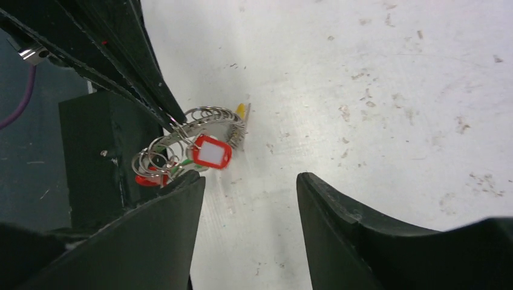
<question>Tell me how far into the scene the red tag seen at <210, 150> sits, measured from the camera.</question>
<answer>19 cm</answer>
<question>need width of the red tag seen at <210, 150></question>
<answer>2 cm</answer>
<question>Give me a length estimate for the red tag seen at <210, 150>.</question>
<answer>3 cm</answer>
